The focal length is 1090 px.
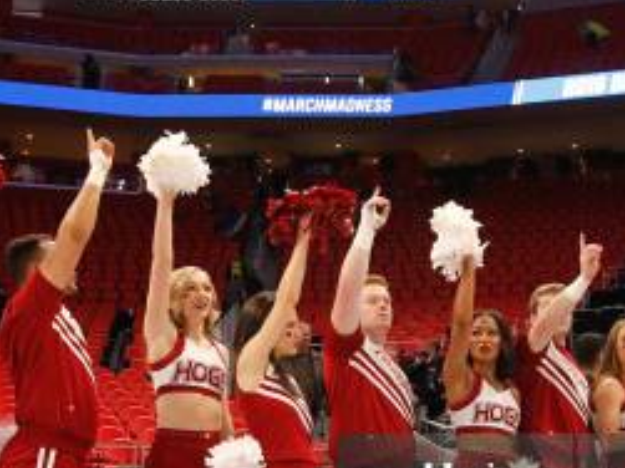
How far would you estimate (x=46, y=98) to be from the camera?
2016 cm

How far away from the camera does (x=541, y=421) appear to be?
4.96 m

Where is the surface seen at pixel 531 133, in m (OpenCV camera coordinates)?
(4.33, -1.97, 22.58)

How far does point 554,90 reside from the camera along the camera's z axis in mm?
20441

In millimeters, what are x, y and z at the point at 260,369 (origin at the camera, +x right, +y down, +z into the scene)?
(-204, 529, 4213)

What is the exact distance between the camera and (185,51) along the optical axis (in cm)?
2426

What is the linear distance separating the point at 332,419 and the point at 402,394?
0.31 m

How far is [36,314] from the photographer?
3997mm

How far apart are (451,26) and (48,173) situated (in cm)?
975

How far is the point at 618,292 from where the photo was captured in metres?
15.6

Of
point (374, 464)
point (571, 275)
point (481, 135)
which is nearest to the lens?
point (374, 464)

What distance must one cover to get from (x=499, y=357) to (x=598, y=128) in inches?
716

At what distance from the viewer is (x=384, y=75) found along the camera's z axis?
24113 mm

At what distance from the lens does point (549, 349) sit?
16.5 ft

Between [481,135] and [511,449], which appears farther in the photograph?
[481,135]

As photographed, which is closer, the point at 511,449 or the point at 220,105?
the point at 511,449

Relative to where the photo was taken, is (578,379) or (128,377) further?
(128,377)

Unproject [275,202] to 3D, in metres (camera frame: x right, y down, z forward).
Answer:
(-0.15, -0.12, 4.29)

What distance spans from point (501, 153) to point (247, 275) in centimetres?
1013

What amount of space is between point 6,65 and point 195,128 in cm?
405

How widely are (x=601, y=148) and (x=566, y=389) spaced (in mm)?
19630

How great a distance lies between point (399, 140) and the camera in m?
23.2

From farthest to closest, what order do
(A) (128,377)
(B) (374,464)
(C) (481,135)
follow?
(C) (481,135), (A) (128,377), (B) (374,464)
